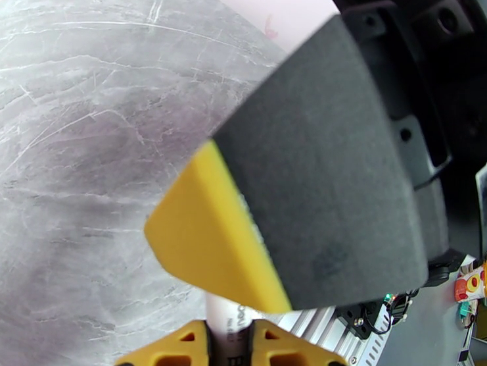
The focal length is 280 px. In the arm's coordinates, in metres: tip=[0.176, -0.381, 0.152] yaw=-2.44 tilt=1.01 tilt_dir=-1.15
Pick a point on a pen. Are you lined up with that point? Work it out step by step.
Pen: pixel (224, 312)
Going straight down, the gripper lands at: (162, 326)
Offset right in the image ≈ -0.012 m (as if seen from straight overhead; perspective puts the point's pixel right of the landing spot)
Offset up in the image ≈ 0.006 m
Image right, in the arm's axes = (cos(yaw), sin(yaw)) = (cos(-2.44), sin(-2.44)) = (-0.764, -0.645)
Image up, in the arm's axes = (-sin(yaw), cos(yaw)) = (0.645, -0.764)
Move = offset right · image right + offset up · image up = -0.012 · (-0.764, -0.645) + 0.006 · (0.645, -0.764) = (0.013, 0.003) m
Target = tip + move = (0.176, -0.381) + (0.013, 0.003) = (0.189, -0.378) m
Distance to move = √(0.013² + 0.003²) = 0.013 m
Lined up (within 0.02 m)? 0.013 < 0.02, so yes
